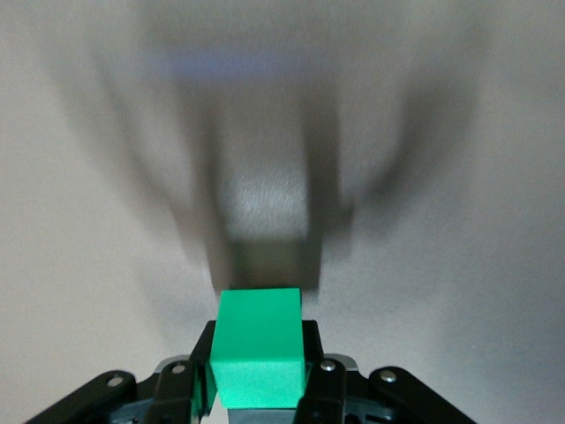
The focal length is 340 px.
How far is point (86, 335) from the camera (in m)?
0.184
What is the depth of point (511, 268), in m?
0.154
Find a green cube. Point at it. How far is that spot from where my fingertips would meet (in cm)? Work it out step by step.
Where the fingertips would meet: at (262, 337), depth ~ 16.4 cm
Green cube: at (258, 344), depth ~ 12.4 cm
Ahead = object depth - fingertip depth = 12.4 - 16.4 = -4.0 cm
Right of the fingertips ~ 0.1 cm
Down from the fingertips ~ -1.2 cm
Distance = sqrt(ahead**2 + right**2 + down**2) = sqrt((-4.0)**2 + 0.1**2 + (-1.2)**2) = 4.2 cm
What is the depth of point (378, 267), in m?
0.155
